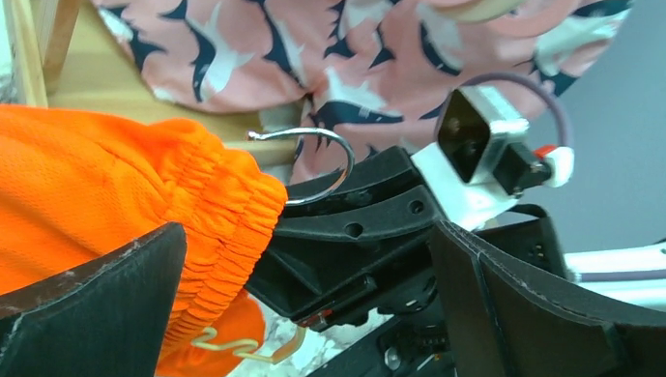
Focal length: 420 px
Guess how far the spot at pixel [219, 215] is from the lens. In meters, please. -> The spot at pixel [219, 215] lies at roughly 0.178 meters from the camera.
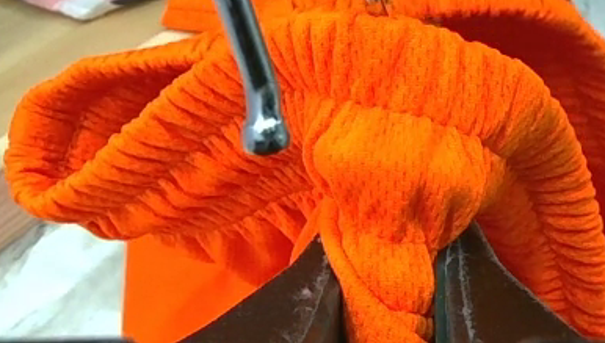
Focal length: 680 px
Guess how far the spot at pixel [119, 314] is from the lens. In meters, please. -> The spot at pixel [119, 314] lies at roughly 0.351 meters from the camera.
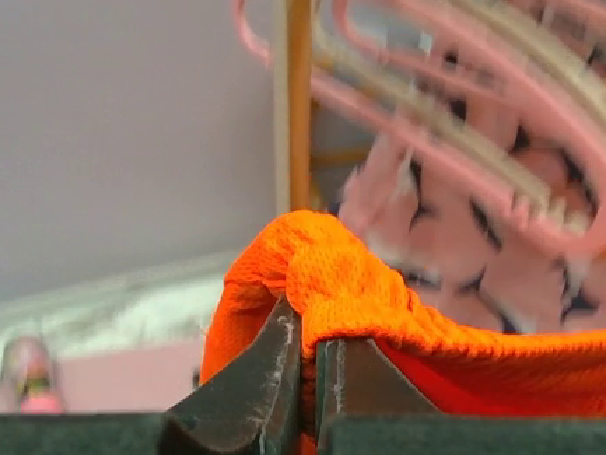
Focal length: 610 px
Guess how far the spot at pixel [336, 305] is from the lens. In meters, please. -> The spot at pixel [336, 305] lies at roughly 0.122 meters from the camera.
